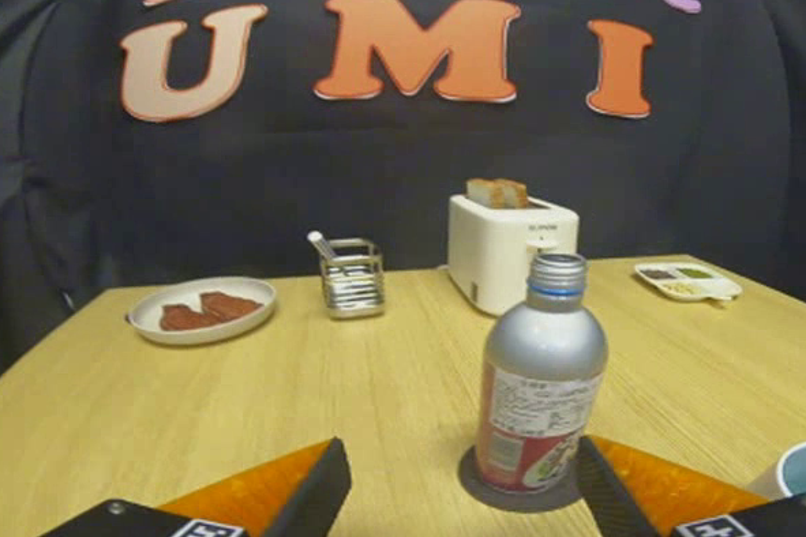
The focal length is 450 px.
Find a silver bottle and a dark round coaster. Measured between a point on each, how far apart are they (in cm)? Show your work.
Silver bottle: at (539, 379), depth ≈ 20.1 cm
Dark round coaster: at (508, 491), depth ≈ 24.9 cm
Difference in the image plane ≈ 9.4 cm
Depth difference = 24.9 - 20.1 = 4.8 cm
Total distance = √(difference in the image plane² + depth difference²) = √(9.4² + 4.8²) = 10.6 cm
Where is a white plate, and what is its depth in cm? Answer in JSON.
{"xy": [202, 310], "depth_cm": 48.9}
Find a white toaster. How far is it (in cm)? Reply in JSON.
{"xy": [508, 248], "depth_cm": 49.0}
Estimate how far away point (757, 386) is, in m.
0.350
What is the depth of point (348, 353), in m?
0.422
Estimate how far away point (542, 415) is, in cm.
20.9
